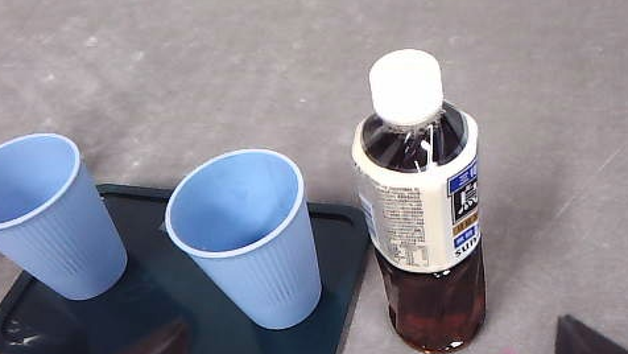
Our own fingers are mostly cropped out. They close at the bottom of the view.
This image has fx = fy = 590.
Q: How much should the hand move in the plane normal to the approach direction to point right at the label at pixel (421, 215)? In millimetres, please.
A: 23 mm right and 38 mm down
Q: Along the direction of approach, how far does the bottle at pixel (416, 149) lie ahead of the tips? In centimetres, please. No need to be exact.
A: 15 cm
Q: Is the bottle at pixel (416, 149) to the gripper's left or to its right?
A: Right
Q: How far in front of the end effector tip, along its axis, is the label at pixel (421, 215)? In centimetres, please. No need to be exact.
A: 15 cm
